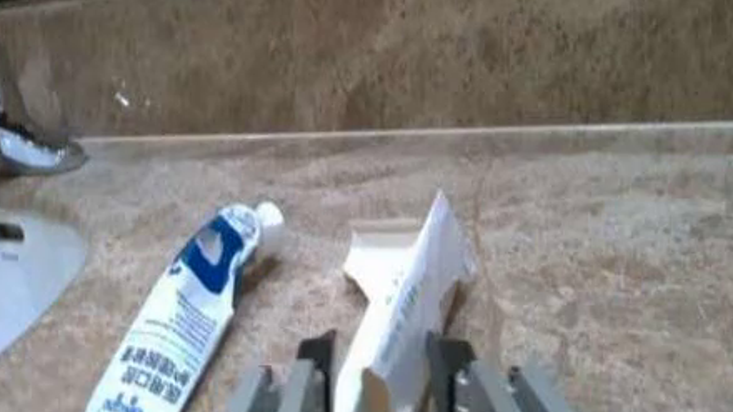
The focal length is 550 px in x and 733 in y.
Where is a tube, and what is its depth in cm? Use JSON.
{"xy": [177, 331], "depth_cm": 27.8}
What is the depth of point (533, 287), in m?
0.303
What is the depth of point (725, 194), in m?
0.351
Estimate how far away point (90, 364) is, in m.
0.301
